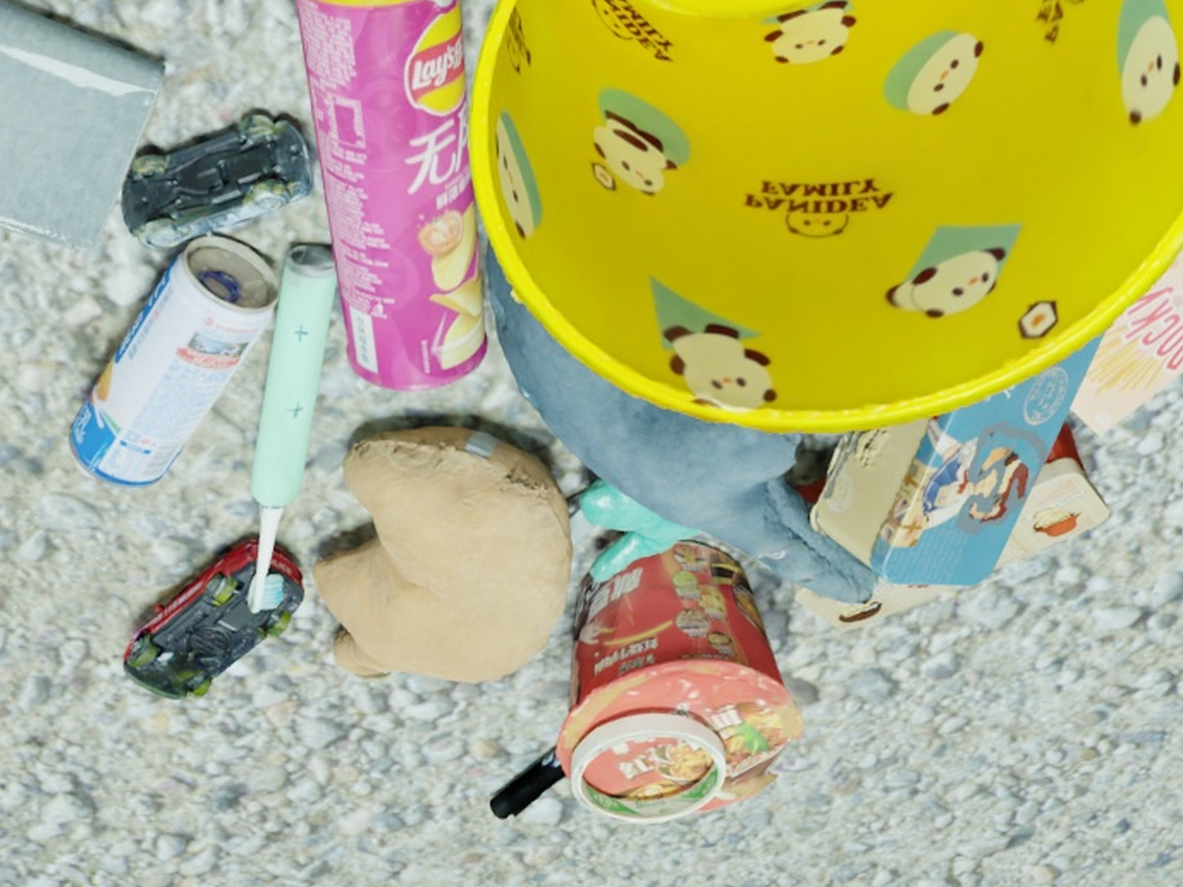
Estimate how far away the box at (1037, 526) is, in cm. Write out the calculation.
Edge pixels: (796, 592), (1100, 523)
Real span ≈ 17.3 cm
Span in pixels = √((1100 - 796)² + (592 - 523)²) = 312 px
Focal length ≈ 1580 px
Distance from the camera = focal length · real span / span in pixels = 1580 · 17.3 / 312 = 87.6 cm
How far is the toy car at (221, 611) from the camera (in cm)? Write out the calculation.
Edge pixels: (140, 684), (293, 556)
Real span ≈ 11.4 cm
Span in pixels = √((293 - 140)² + (684 - 556)²) = 199 px
Distance from the camera = focal length · real span / span in pixels = 1580 · 11.4 / 199 = 90.5 cm
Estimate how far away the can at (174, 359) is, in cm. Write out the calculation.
Edge pixels: (252, 248), (92, 475)
Real span ≈ 13.7 cm
Span in pixels = √((252 - 92)² + (475 - 248)²) = 278 px
Distance from the camera = focal length · real span / span in pixels = 1580 · 13.7 / 278 = 77.9 cm
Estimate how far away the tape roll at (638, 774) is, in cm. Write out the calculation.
Edge pixels: (569, 767), (727, 767)
Real span ≈ 8.7 cm
Span in pixels = 727 - 569 = 158 px
Distance from the camera = focal length · real span / span in pixels = 1580 · 8.7 / 158 = 87.0 cm
